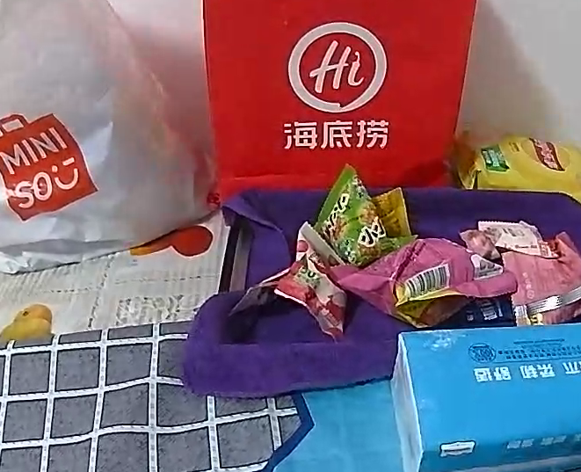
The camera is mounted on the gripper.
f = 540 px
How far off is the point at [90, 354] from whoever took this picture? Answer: 391 mm
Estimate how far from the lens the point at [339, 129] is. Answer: 491 mm
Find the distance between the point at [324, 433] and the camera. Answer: 331 mm
